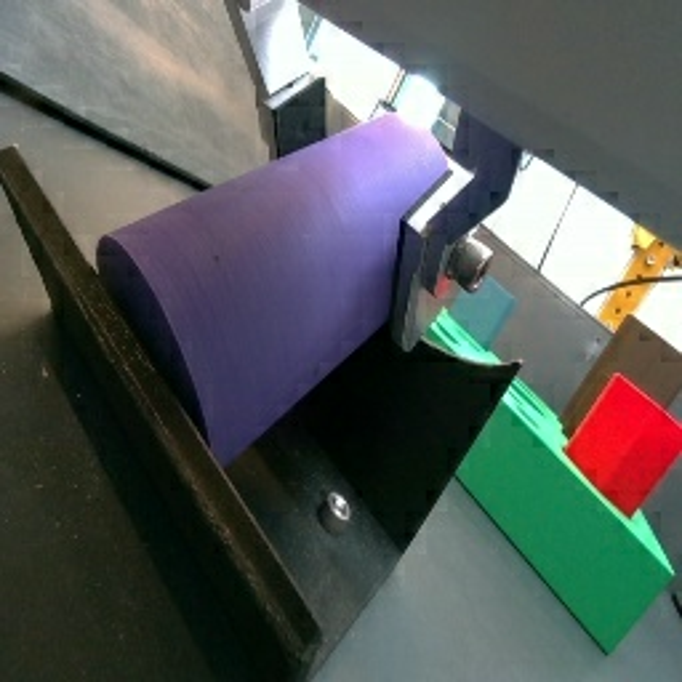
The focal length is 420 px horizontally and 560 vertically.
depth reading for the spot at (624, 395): 253 millimetres
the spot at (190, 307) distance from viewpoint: 84 millimetres
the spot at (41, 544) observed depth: 86 millimetres
